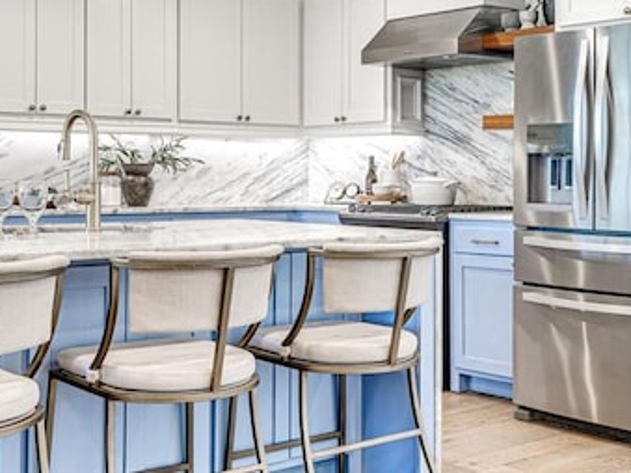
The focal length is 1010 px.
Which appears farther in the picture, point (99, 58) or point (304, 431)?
point (99, 58)

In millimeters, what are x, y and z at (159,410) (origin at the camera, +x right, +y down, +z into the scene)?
(-480, 533, 3138)

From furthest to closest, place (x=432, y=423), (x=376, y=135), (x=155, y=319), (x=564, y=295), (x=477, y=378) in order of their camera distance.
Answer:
(x=376, y=135)
(x=477, y=378)
(x=564, y=295)
(x=432, y=423)
(x=155, y=319)

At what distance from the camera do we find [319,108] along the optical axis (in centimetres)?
645

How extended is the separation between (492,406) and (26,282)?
10.1 feet

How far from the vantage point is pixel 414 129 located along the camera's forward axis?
610 cm

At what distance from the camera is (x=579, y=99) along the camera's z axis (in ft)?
13.8

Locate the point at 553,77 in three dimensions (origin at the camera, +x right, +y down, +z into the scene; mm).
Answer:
(1032, -689, 4334)

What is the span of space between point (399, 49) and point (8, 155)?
2.29 metres

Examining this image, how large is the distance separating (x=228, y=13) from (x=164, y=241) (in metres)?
3.52

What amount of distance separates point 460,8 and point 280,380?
108 inches

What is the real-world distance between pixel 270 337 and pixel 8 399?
970 mm

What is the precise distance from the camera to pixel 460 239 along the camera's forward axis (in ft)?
16.7

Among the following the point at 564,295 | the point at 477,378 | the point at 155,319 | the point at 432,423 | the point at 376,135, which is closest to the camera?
the point at 155,319

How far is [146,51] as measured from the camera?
229 inches

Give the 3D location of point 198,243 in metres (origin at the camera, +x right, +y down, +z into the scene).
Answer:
(-0.34, 0.02, 2.93)

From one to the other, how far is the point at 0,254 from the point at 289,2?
4.33 m

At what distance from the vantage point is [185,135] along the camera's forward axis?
609 cm

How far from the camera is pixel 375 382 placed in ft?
11.7

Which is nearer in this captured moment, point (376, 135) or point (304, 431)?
point (304, 431)

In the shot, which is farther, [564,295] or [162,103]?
[162,103]

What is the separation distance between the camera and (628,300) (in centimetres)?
412

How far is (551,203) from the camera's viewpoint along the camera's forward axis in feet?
14.3
